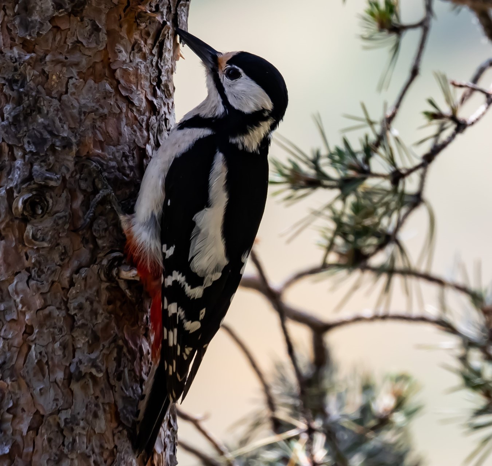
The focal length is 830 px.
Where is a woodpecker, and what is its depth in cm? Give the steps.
Position in the image: (201, 218)
Opposite edges: (145, 454), (242, 53)
Size in the image = √((242 − 145)² + (454 − 53)²) = 413 px
Physical size ≈ 21.5 cm
Distance from the camera = focal length × physical size / size in the image = 830 × 21.5 / 413 = 43.2 cm
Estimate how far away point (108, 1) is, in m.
0.411
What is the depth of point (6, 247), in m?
0.375
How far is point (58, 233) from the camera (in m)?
0.385
